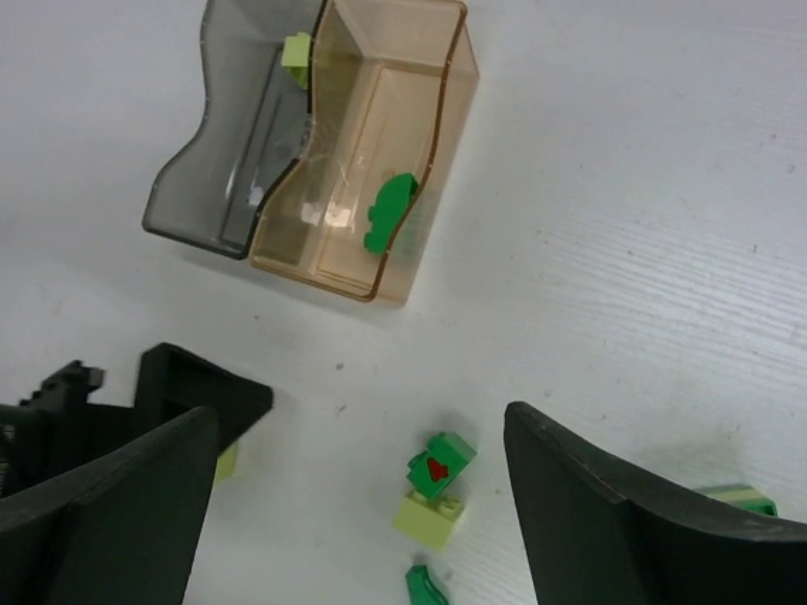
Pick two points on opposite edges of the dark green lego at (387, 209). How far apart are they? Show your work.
Physical size ≈ 4.8 cm
Edge pixels: (367, 248), (407, 173)
Size in the image = √((407 - 367)² + (248 - 173)²) = 85 px
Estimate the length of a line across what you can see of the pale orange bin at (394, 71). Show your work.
Physical size ≈ 8.6 cm
Edge pixels: (311, 121), (449, 164)
Size in the image = √((449 - 311)² + (164 - 121)²) = 145 px
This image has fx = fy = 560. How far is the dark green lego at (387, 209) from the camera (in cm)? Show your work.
Depth = focal length × physical size / size in the image = 560 × 4.8 / 85 = 31.6 cm
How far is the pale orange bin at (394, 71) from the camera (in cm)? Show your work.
Depth = focal length × physical size / size in the image = 560 × 8.6 / 145 = 33.2 cm
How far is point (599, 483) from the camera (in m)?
0.089
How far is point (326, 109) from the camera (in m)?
0.337
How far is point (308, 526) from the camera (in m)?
0.364
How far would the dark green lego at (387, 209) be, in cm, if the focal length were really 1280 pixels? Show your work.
Depth = focal length × physical size / size in the image = 1280 × 4.8 / 85 = 72.3 cm
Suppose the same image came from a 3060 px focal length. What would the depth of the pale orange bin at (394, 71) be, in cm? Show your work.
Depth = focal length × physical size / size in the image = 3060 × 8.6 / 145 = 181.5 cm
